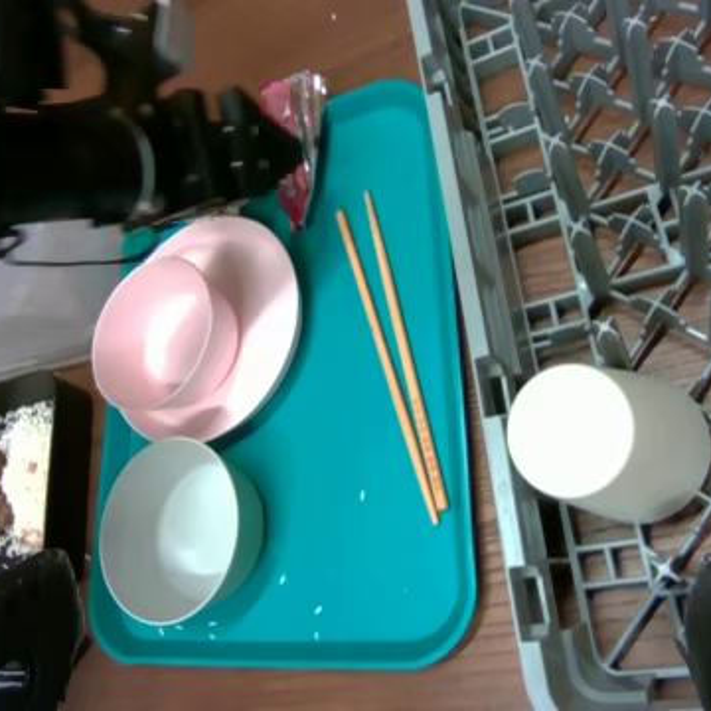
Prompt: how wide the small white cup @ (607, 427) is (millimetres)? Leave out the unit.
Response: 60

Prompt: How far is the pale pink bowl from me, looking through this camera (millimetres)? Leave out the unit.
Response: 503

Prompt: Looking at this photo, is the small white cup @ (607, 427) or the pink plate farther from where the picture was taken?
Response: pink plate

